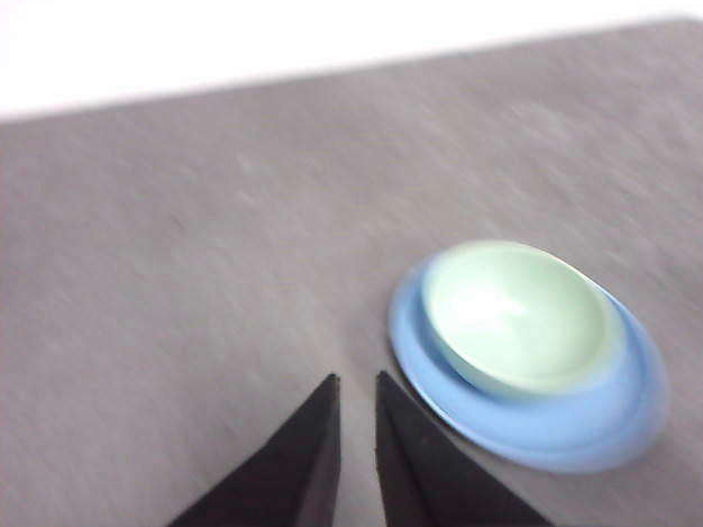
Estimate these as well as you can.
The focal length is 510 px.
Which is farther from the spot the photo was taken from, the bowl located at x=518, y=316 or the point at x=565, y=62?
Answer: point at x=565, y=62
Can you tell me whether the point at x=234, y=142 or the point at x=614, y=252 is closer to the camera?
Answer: point at x=614, y=252
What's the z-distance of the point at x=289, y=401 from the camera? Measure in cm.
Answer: 38.6
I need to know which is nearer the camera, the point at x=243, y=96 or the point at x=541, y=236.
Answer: point at x=541, y=236
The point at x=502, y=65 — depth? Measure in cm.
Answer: 83.5
